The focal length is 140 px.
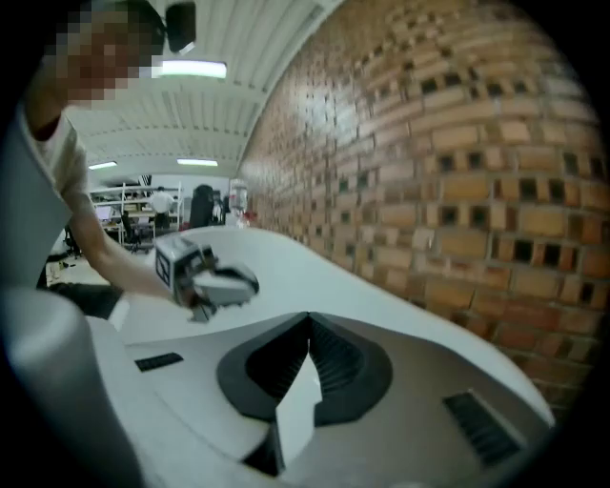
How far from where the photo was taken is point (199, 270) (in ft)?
0.656

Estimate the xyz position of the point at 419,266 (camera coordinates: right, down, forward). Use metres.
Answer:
(0.303, 0.064, 0.321)

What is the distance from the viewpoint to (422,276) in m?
0.313

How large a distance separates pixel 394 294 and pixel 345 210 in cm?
34.5

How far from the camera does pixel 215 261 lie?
0.237 metres

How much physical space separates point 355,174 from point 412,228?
0.283 meters

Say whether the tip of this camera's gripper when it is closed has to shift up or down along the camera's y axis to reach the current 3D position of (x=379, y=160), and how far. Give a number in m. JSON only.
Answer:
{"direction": "up", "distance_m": 0.315}

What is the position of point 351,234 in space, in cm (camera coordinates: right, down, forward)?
(17.2, -2.7, 52.8)

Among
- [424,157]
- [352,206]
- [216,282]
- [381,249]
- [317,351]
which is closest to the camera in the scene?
[317,351]

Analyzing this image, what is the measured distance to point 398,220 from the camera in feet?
1.203

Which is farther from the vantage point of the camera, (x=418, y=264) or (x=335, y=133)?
(x=335, y=133)

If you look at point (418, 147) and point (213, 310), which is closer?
point (213, 310)

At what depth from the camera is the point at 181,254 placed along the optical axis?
17.9cm

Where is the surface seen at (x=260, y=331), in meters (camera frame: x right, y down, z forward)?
(-0.026, 0.052, 0.074)

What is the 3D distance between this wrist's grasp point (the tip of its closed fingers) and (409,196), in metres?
0.408

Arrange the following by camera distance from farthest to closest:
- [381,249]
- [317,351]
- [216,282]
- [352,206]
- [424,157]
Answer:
[352,206]
[381,249]
[424,157]
[216,282]
[317,351]

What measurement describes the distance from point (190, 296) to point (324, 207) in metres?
0.601

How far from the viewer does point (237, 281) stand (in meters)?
0.189

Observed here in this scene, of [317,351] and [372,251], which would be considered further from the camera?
[372,251]

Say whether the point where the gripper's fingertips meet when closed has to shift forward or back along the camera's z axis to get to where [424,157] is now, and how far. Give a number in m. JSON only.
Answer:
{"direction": "forward", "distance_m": 0.174}

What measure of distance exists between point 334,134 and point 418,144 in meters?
0.393

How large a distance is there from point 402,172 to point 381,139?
0.142 metres

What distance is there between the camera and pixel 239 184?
1981 mm

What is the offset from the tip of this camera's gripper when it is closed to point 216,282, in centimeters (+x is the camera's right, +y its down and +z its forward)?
(-11.8, 0.4, 7.3)

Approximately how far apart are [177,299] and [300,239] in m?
0.726

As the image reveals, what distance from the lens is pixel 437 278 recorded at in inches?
10.98

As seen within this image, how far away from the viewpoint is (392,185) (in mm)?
373
